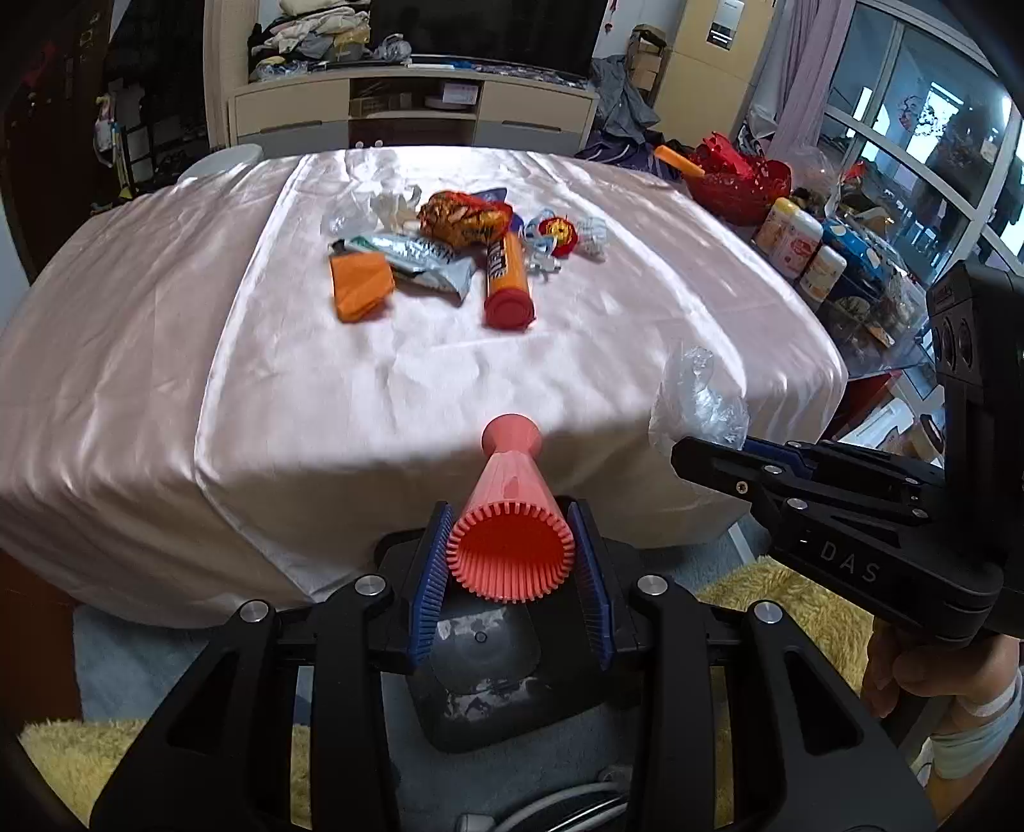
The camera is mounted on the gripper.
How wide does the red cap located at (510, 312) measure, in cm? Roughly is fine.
3cm
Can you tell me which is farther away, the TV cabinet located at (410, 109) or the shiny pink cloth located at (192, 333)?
The TV cabinet
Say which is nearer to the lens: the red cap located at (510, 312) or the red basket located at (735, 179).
The red cap
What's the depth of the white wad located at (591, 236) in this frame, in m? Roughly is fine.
0.33m
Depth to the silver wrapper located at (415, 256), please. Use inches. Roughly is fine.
11in
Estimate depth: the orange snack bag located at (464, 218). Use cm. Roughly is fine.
26cm
